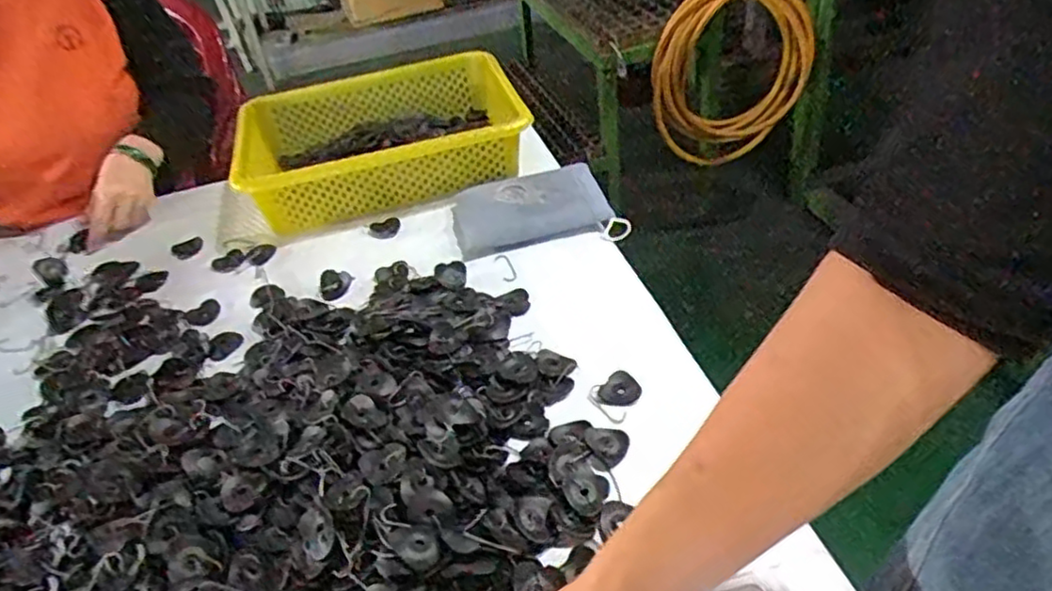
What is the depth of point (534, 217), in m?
0.78
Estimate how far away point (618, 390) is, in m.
0.60
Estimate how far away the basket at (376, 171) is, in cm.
91.2
